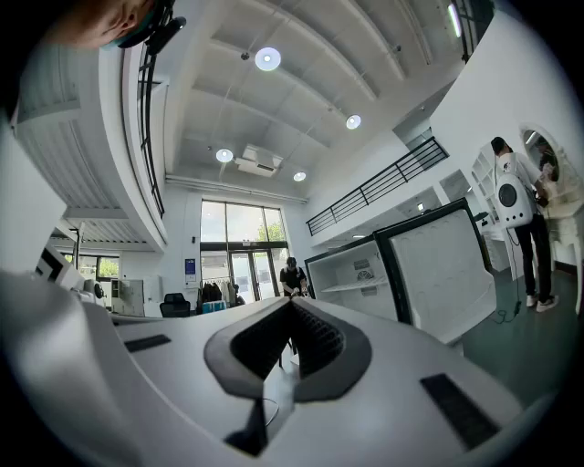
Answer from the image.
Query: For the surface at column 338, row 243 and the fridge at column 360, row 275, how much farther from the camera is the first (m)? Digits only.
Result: 5.23
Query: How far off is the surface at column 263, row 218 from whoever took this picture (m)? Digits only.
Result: 5.35
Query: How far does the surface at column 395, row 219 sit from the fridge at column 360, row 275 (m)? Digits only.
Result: 5.01
